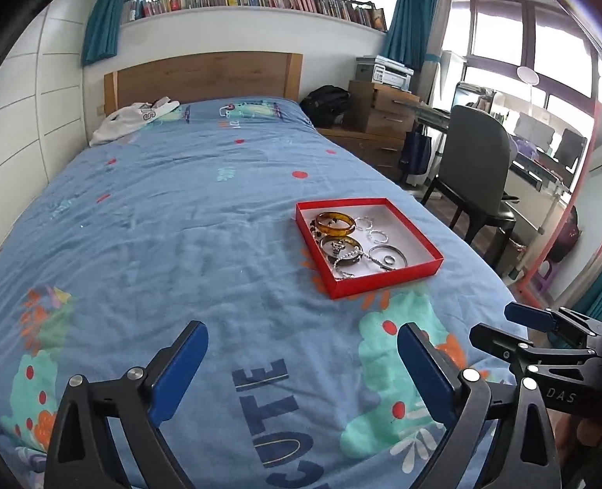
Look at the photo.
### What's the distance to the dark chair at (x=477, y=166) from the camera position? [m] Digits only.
0.839

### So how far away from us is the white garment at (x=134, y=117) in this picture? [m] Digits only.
1.042

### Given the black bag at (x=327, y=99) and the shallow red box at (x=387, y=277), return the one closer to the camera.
shallow red box

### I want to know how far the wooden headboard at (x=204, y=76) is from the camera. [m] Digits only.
1.347

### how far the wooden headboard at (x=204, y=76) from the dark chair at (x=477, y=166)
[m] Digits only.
1.818

